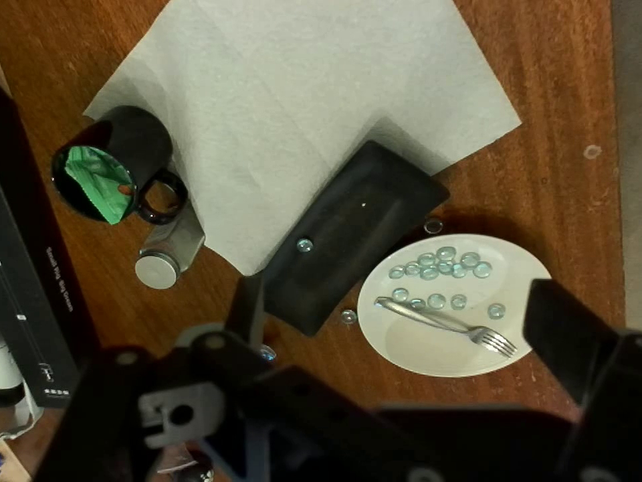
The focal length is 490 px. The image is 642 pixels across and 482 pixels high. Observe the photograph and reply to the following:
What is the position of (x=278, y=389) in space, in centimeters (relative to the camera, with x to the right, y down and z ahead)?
(-0.8, 2.7, 9.0)

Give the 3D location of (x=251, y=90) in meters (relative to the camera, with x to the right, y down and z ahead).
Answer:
(-0.067, -0.145, 0.471)

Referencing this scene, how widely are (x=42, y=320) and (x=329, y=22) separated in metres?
0.48

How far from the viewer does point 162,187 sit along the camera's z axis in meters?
0.54

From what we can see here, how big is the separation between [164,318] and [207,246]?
14.8 centimetres

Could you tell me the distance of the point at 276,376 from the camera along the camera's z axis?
0.10 meters

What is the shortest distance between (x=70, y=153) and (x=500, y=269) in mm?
459

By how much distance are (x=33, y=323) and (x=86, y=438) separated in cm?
60.8

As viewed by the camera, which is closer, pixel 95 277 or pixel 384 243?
pixel 384 243

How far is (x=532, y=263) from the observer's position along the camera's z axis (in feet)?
1.77

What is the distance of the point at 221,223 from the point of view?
55.2cm

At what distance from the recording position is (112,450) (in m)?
0.08

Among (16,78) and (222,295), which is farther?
(222,295)

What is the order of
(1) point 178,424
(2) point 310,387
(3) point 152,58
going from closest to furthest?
1. (2) point 310,387
2. (1) point 178,424
3. (3) point 152,58

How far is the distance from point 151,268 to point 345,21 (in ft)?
0.96

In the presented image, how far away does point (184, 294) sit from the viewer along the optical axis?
0.64 meters

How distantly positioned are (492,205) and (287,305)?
0.848 feet

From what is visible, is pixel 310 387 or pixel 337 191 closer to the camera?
pixel 310 387

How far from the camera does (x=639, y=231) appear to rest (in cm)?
129.3

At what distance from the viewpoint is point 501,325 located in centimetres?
60.6

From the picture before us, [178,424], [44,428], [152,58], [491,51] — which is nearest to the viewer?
[178,424]

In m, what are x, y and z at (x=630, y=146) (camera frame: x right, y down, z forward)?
(0.717, -0.218, 1.172)

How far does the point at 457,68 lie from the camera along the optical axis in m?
0.45
